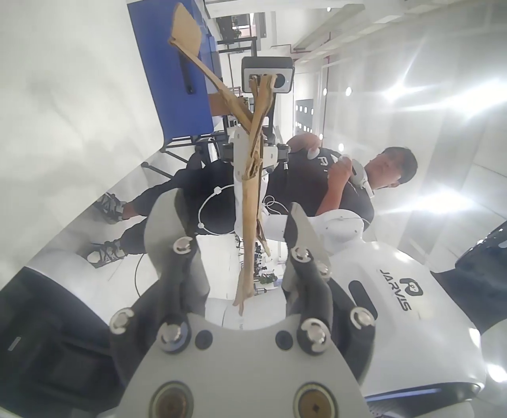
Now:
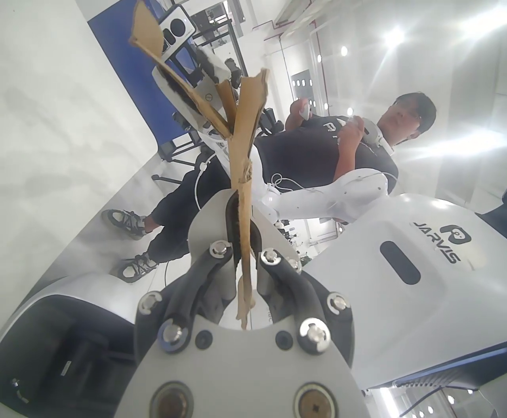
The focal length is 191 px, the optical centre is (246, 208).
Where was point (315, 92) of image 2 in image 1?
[314, 121]
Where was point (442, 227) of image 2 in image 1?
[402, 279]
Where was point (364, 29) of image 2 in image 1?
[371, 76]
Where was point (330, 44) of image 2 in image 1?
[338, 81]
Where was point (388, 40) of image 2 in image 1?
[390, 92]
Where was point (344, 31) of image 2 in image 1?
[353, 73]
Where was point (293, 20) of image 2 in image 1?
[310, 50]
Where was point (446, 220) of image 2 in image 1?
[405, 273]
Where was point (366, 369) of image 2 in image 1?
hidden
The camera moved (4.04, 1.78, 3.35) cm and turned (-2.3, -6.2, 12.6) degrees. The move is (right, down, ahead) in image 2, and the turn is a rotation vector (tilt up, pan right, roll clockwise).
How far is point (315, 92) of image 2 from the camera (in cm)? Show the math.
In image 1: (314, 121)
Lens distortion: small
With the camera's turn undone = (314, 121) rotated by (2.3, 6.2, -12.6) degrees = (317, 92)
Shift in x = 317 - 315 = 2 px, too small to triangulate
Depth by eye ~ 647.1 cm
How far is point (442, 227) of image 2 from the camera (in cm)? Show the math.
In image 1: (402, 279)
Lens distortion: too large to triangulate
Depth by eye ~ 24.0 cm
